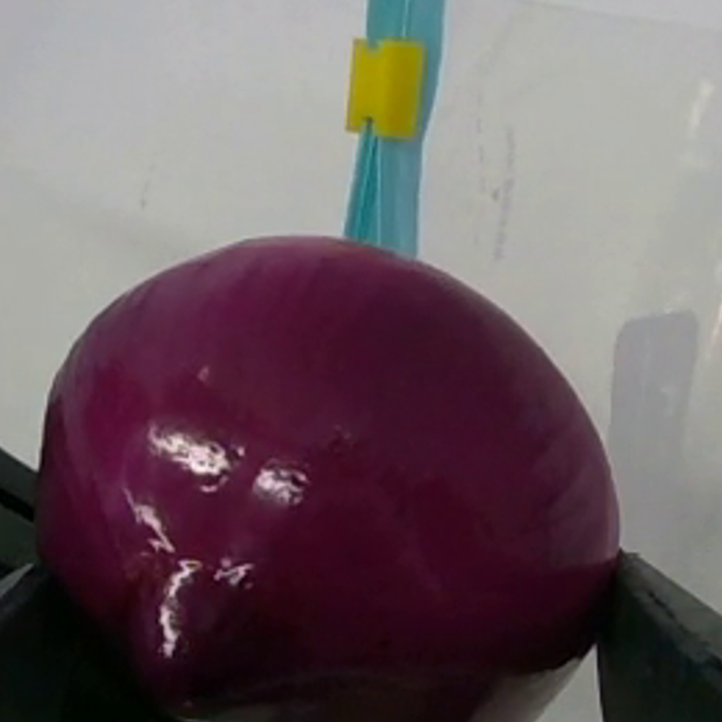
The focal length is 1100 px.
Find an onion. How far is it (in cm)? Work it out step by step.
Location: (326, 490)
Endpoints: (130, 664), (538, 347)
Apparent span = √((538 - 130)² + (664 - 347)²) = 517 px
Physical span ≈ 6.0 cm
Distance = focal length × physical span / apparent span = 1100 × 6.0 / 517 = 12.8 cm
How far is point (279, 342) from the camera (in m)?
0.123
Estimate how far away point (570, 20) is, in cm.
36.2
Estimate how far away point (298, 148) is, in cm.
43.6
